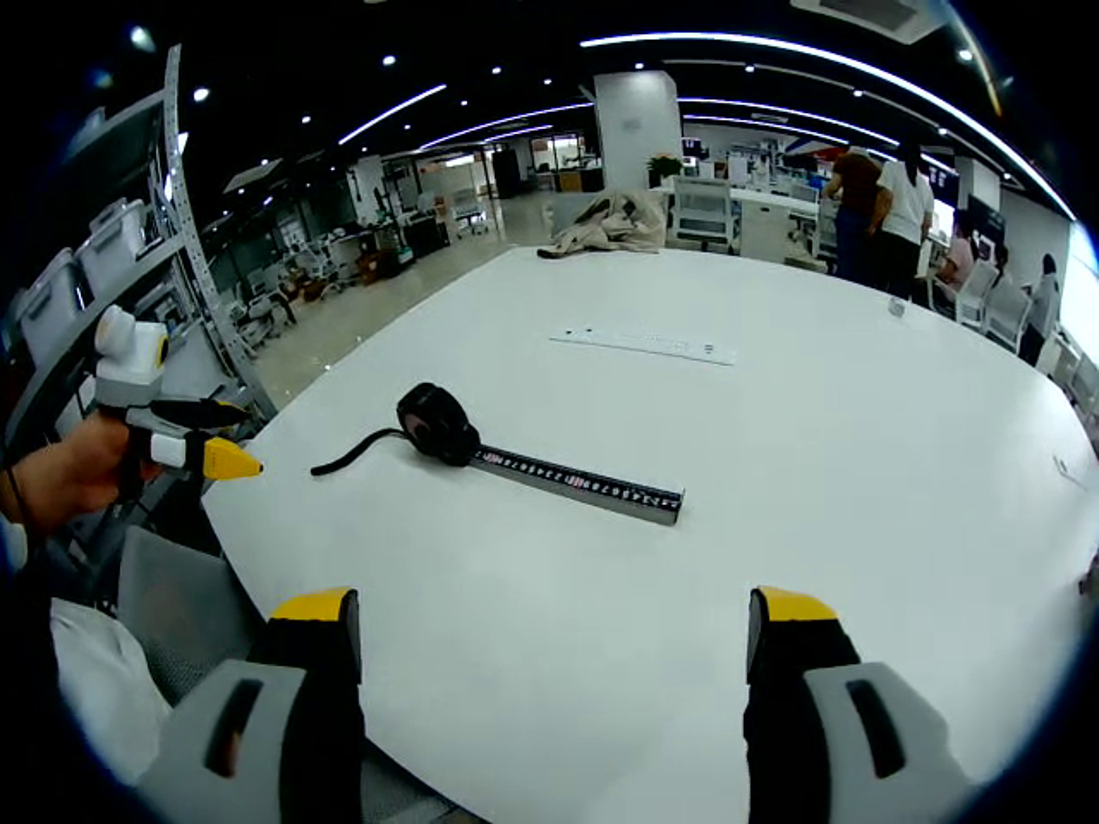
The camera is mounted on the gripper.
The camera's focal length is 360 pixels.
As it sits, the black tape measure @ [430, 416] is 8.2 centimetres tall.
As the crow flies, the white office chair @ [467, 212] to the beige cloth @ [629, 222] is 539.2 centimetres.
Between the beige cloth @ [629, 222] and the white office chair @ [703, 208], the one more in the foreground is the beige cloth.
